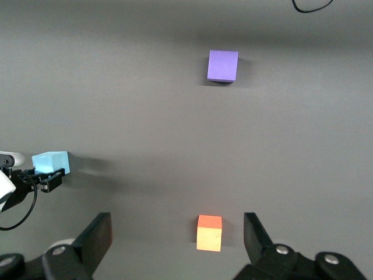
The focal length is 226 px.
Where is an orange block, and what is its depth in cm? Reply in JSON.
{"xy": [209, 232], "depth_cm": 55.6}
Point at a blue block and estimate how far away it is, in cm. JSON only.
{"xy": [51, 162], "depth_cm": 56.8}
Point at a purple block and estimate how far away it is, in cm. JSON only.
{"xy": [222, 65], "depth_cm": 48.5}
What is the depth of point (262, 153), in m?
0.564
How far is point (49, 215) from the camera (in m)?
0.672
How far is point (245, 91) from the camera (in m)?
0.543
